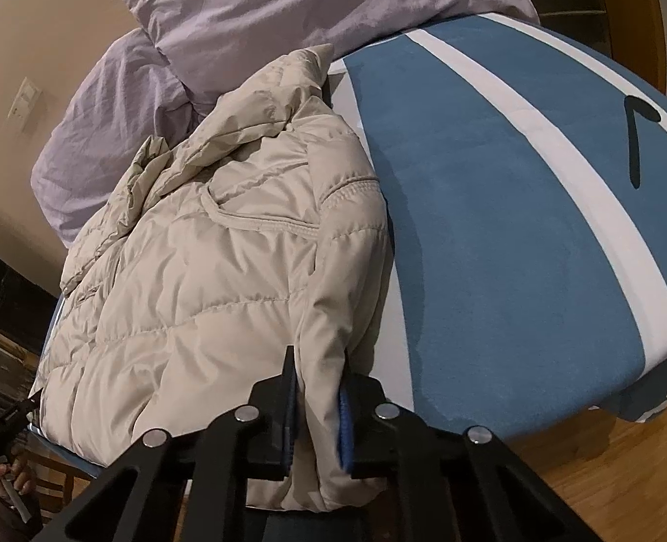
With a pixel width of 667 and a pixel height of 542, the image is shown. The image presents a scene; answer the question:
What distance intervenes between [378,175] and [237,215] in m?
0.092

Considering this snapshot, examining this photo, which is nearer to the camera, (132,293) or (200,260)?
(200,260)

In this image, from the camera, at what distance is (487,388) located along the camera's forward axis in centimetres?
9.3

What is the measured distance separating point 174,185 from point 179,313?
16.7 cm

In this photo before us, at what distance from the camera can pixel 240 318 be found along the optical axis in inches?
5.18

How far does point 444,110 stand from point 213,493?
9.46 inches

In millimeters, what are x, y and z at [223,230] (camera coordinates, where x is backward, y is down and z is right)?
(-176, -25, -68)

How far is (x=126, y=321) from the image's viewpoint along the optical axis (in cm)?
17.6

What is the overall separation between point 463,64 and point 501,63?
38 millimetres

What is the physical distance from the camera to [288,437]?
0.068 metres

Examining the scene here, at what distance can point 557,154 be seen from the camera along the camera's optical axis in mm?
125

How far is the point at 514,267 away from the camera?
0.364ft

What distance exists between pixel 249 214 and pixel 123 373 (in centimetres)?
12.8

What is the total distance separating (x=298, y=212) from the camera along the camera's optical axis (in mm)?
157

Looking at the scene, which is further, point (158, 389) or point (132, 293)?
point (132, 293)

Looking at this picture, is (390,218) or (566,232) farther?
(390,218)

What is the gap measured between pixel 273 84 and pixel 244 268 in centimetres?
18.2

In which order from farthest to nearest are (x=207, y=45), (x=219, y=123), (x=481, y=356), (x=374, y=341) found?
1. (x=207, y=45)
2. (x=219, y=123)
3. (x=374, y=341)
4. (x=481, y=356)

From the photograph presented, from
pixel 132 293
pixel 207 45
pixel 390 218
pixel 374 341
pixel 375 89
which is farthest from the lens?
pixel 207 45

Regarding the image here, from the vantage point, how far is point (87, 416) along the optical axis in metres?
0.142

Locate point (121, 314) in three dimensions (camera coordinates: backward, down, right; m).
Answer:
(-0.181, 0.031, -0.157)

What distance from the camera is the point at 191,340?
137 millimetres

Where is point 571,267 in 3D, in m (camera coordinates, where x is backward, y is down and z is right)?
(-0.097, -0.003, 0.101)
